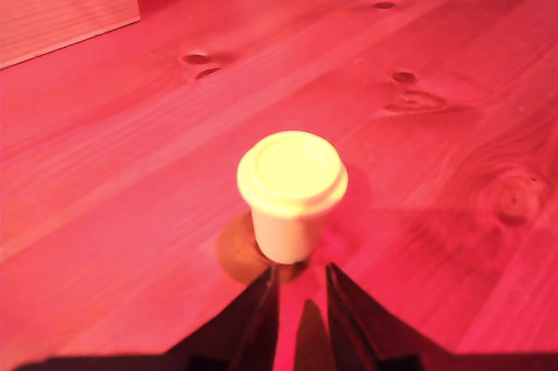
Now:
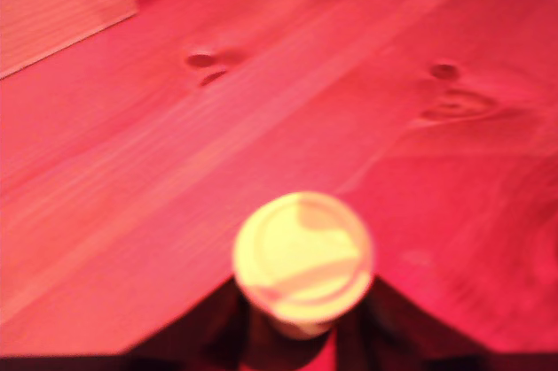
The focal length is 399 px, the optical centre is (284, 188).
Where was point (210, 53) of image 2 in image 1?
[205, 54]
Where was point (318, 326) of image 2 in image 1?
[304, 229]
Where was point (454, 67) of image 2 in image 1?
[412, 74]
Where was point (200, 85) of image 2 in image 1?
[196, 77]
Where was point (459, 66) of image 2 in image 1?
[416, 74]
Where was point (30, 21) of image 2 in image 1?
[47, 15]
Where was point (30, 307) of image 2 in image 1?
[46, 238]
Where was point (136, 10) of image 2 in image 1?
[138, 18]
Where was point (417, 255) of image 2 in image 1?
[381, 206]
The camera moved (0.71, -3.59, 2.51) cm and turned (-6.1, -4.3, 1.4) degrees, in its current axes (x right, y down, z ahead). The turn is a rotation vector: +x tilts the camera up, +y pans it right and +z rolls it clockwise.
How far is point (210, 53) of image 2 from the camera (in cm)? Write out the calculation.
Match in image 1: (205, 54)
Lens distortion: small
With the camera's turn undone = (205, 54) rotated by (6.1, 4.3, -1.4) degrees = (229, 9)
Shift in y = 9 - 53 = -44 px
Pixels from centre = 9 - 188 = -179 px
Depth = (focal length · move down - pixels from centre · move ahead) / shift = (399 · (-3.59) - (-179) · 2.51) / (-44) = (-1432.41 - (-449.29)) / (-44) = -983.12 / (-44) = 22.3 cm
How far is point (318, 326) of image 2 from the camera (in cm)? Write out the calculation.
Match in image 1: (304, 229)
Lens distortion: small
With the camera's turn undone = (304, 229) rotated by (6.1, 4.3, -1.4) degrees = (335, 186)
Shift in y = 186 - 326 = -140 px
Pixels from centre = 186 - 188 = -2 px
Depth = (focal length · move down - pixels from centre · move ahead) / shift = (399 · (-3.59) - (-2) · 2.51) / (-140) = (-1432.41 - (-5.02)) / (-140) = -1427.39 / (-140) = 10.2 cm
